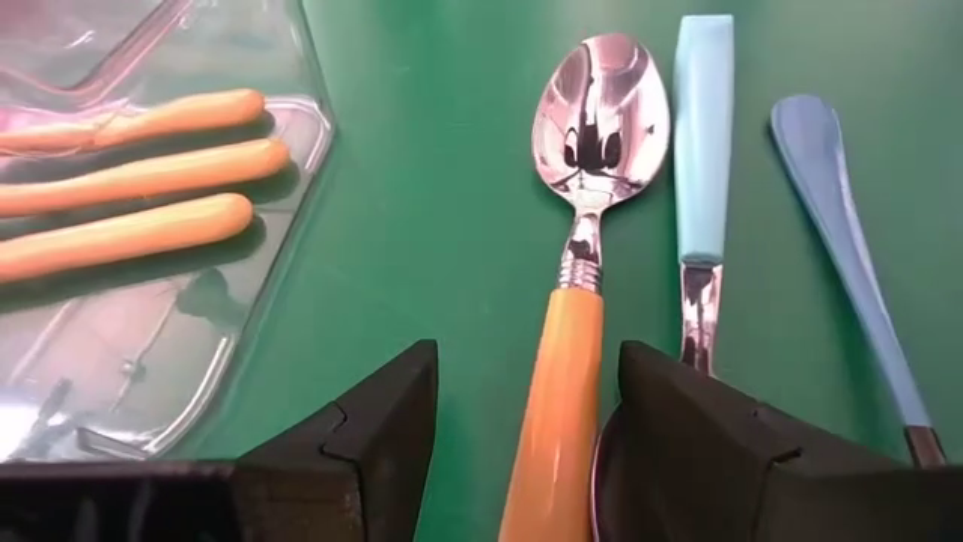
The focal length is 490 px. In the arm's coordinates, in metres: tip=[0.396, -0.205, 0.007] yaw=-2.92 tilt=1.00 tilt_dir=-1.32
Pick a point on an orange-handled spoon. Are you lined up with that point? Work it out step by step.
Orange-handled spoon: pixel (580, 271)
Spot straight below the gripper: (531, 360)
Gap right in the picture ≈ 0.013 m
Gap up in the picture ≈ 0.023 m
Picture right, in the arm's axes = (cos(yaw), sin(yaw)) = (cos(-2.92), sin(-2.92)) = (-0.976, -0.220)
Picture up, in the arm's axes = (-sin(yaw), cos(yaw)) = (0.220, -0.976)
Move = gap right · picture right + gap up · picture up = 0.013 · (-0.976, -0.220) + 0.023 · (0.220, -0.976) = (-0.008, -0.025) m
Goal = tip + move = (0.396, -0.205) + (-0.008, -0.025) = (0.388, -0.230) m
Distance to move = √((-0.008)² + (-0.025)²) = 0.026 m
Lined up (within 0.02 m)? 0.026 ≥ 0.02, so no
